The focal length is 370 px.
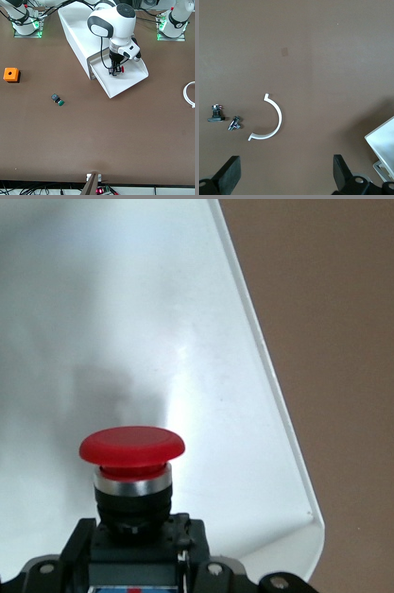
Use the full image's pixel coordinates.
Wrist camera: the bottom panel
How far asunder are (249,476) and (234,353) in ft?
0.274

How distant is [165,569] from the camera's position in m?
0.126

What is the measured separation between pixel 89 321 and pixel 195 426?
90 mm

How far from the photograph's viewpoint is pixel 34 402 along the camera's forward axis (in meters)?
0.204

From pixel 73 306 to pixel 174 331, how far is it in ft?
0.196

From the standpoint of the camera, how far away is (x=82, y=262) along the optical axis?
199 mm

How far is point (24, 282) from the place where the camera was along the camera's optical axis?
0.631ft

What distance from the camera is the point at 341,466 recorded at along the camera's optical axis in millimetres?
416

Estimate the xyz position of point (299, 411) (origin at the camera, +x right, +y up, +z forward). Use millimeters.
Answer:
(106, -16, 390)

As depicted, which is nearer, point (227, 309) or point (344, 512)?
point (227, 309)

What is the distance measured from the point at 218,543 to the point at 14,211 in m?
0.236

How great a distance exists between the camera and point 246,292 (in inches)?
13.73

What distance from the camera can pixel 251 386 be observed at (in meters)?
0.239

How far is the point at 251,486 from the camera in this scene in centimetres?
25.1

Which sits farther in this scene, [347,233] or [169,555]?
[347,233]

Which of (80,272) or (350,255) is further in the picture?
(350,255)

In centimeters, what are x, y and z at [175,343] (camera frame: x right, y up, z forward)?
(-1.3, 3.1, 22.0)
